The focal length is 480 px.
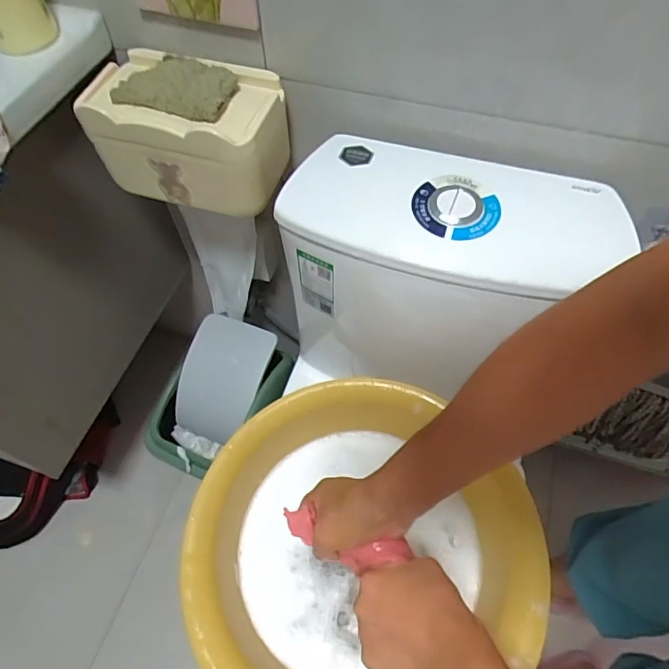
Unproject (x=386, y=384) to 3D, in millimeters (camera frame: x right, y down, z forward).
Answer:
(65, 62, 597)

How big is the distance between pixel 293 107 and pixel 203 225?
24.2cm

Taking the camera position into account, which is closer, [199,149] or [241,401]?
[199,149]

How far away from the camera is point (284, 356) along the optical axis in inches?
34.42

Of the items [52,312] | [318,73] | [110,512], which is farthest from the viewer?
[110,512]

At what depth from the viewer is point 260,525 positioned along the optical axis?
0.58 meters

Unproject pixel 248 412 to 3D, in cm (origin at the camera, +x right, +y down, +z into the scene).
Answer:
(-14.9, 13.6, 83.9)

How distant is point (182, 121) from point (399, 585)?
0.49m

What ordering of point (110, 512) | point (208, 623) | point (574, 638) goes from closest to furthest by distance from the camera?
point (208, 623), point (574, 638), point (110, 512)

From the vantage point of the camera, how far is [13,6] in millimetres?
501

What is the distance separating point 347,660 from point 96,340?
2.157 ft

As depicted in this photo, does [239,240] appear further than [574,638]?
No

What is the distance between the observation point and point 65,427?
758mm

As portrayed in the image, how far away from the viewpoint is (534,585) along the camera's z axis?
1.567 feet

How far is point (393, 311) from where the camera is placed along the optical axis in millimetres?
597

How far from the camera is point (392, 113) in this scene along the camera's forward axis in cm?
55.4

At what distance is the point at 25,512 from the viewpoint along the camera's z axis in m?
0.99

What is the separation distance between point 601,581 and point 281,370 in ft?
1.86

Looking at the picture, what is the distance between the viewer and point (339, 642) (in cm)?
52.9

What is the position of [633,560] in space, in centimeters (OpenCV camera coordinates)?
(35.7, 27.0, 57.6)

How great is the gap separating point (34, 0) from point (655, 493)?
4.053 feet

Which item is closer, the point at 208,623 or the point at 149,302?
the point at 208,623

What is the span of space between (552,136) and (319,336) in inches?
16.92
